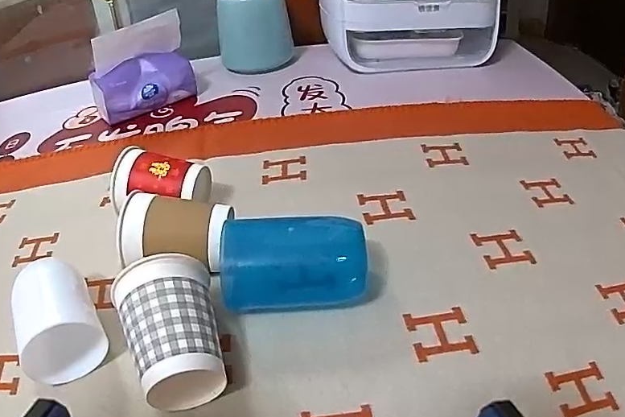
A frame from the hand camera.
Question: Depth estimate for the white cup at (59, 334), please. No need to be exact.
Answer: Around 31 centimetres.

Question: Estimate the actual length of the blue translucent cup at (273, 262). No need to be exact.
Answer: Around 10 centimetres.

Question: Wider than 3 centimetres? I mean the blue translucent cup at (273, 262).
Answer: Yep.

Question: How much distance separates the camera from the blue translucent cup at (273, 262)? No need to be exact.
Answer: Around 34 centimetres.

